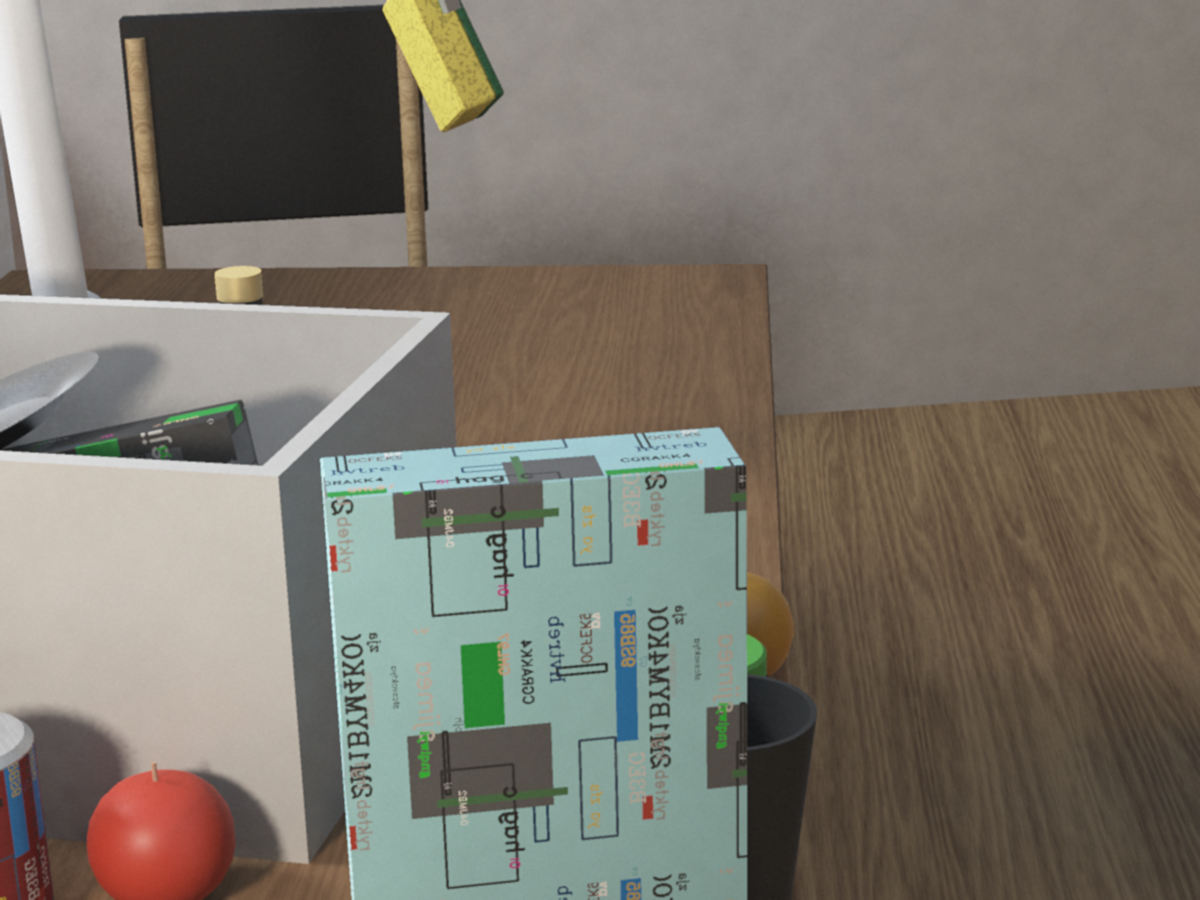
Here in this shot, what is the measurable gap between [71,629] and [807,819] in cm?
154.9

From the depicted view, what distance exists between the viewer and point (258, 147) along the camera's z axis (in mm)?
3099

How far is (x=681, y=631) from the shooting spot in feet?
3.073

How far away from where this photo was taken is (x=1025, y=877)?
2.411 metres

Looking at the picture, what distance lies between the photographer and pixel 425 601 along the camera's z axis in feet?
2.994

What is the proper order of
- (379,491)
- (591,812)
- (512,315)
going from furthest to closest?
(512,315)
(591,812)
(379,491)

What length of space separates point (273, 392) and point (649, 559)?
517mm

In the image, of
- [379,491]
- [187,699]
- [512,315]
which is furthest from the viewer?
[512,315]

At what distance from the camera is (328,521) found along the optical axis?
894 mm

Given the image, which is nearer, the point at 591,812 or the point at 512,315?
the point at 591,812

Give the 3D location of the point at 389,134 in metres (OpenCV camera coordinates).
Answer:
(-0.305, -0.458, 3.120)

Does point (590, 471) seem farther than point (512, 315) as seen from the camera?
No

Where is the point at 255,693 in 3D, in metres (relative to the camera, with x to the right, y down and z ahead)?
(-0.179, 0.127, 1.117)

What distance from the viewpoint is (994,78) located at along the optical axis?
3805 millimetres

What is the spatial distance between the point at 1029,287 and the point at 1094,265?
12.7 cm

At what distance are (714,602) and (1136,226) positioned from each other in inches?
125.12

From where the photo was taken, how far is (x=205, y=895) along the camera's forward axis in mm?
1095

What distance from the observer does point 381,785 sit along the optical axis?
93.7 centimetres

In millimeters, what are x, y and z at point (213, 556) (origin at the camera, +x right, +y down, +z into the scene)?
(-197, 54, 1096)

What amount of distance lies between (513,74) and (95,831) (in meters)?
2.732

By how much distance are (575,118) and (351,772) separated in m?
2.880

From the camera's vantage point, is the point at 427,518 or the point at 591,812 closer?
the point at 427,518

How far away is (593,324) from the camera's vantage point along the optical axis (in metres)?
2.105
